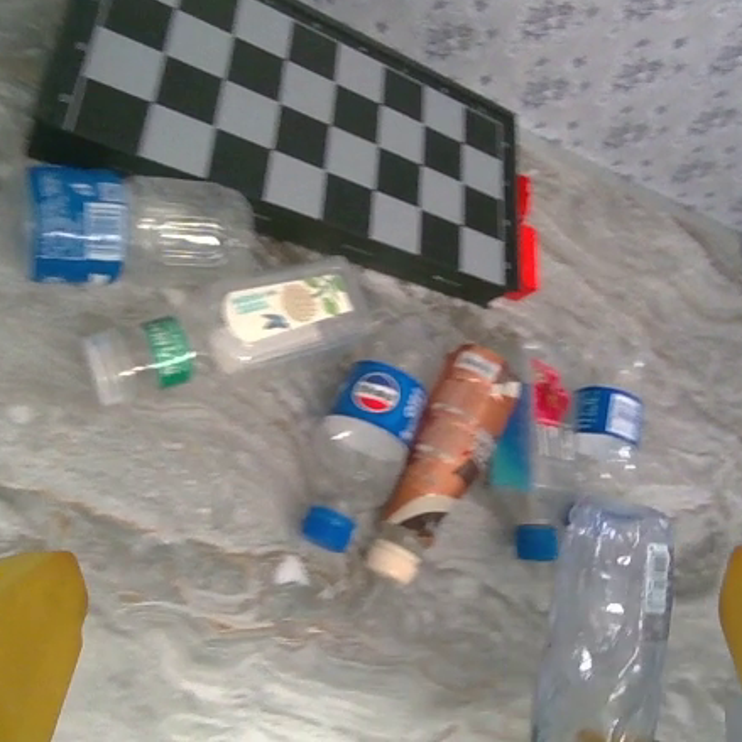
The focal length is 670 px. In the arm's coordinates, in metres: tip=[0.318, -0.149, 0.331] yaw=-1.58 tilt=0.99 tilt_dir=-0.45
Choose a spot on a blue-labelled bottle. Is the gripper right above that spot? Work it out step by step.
Blue-labelled bottle: pixel (360, 441)
Going straight down, the gripper lands at: (60, 612)
Gap right in the image ≈ 0.143 m
Gap up in the image ≈ 0.098 m
Image right, in the arm's axes = (cos(yaw), sin(yaw)) = (cos(-1.58), sin(-1.58)) = (-0.009, -1.000)
Image up, in the arm's axes = (-sin(yaw), cos(yaw)) = (1.000, -0.009)
Move = gap right · image right + gap up · image up = 0.143 · (-0.009, -1.000) + 0.098 · (1.000, -0.009) = (0.097, -0.144) m
Goal = tip + move = (0.318, -0.149) + (0.097, -0.144) = (0.415, -0.293) m
Distance to move = √(0.097² + (-0.144)²) = 0.174 m
Lined up (within 0.02 m)? 0.174 ≥ 0.02, so no
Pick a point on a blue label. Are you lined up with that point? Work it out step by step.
Blue label: pixel (80, 205)
Going straight down, the gripper lands at: (60, 612)
Gap right in the image ≈ -0.036 m, ignoring height (the point only appears right of the landing spot because of the viewpoint)
Gap up in the image ≈ 0.193 m
Image right, in the arm's axes = (cos(yaw), sin(yaw)) = (cos(-1.58), sin(-1.58)) = (-0.009, -1.000)
Image up, in the arm's axes = (-sin(yaw), cos(yaw)) = (1.000, -0.009)
Move = gap right · image right + gap up · image up = -0.036 · (-0.009, -1.000) + 0.193 · (1.000, -0.009) = (0.193, 0.034) m
Goal = tip + move = (0.318, -0.149) + (0.193, 0.034) = (0.511, -0.115) m
Distance to move = √(0.193² + 0.034²) = 0.196 m
Lined up (within 0.02 m)? 0.196 ≥ 0.02, so no
